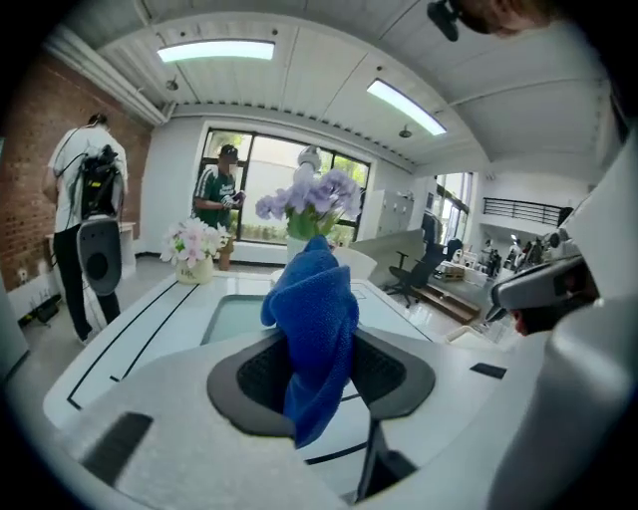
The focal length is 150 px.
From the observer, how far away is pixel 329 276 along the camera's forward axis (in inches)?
3.28

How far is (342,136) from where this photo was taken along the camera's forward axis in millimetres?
2521

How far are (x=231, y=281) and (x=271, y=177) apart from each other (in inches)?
113.18

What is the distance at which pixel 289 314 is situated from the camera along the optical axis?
0.252 feet

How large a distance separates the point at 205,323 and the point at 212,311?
47 mm

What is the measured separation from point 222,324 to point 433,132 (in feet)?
9.045

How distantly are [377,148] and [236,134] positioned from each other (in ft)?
9.600

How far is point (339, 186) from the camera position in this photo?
0.185 meters

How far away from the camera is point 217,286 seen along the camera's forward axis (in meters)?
0.423

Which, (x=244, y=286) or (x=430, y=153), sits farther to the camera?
(x=430, y=153)

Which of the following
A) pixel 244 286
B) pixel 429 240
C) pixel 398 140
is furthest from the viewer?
pixel 429 240

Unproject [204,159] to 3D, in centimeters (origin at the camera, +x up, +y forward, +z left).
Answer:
(179.3, 220.9, 219.4)

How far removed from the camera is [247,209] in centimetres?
277.4

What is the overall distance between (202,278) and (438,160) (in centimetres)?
430.8

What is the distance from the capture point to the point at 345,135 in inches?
99.49

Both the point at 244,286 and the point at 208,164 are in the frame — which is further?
the point at 208,164

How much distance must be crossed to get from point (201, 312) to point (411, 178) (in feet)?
14.772

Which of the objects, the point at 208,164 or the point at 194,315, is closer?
the point at 194,315

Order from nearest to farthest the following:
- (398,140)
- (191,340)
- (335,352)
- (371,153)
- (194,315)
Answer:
(335,352)
(191,340)
(194,315)
(398,140)
(371,153)

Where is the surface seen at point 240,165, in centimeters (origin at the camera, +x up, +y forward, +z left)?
(168.9, 248.8, 151.4)

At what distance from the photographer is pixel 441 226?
137.60 inches

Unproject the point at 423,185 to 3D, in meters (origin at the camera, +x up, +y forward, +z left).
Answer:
(1.843, 3.446, -2.856)

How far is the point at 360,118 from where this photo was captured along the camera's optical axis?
6.595ft
